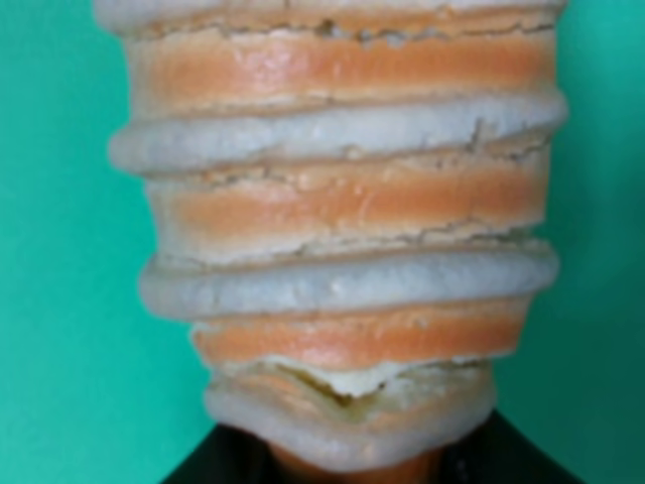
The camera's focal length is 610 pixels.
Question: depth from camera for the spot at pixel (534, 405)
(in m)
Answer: Estimated at 0.180 m.

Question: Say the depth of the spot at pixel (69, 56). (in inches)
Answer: That's 6.2 in.

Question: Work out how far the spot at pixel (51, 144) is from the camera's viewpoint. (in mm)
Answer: Depth: 162 mm.

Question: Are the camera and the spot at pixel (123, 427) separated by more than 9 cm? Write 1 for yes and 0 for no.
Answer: 1

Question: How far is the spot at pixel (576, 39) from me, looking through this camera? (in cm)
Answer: The camera is 16.0 cm from the spot at pixel (576, 39).

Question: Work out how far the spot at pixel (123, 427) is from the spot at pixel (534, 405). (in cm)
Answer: It's about 11.9 cm.

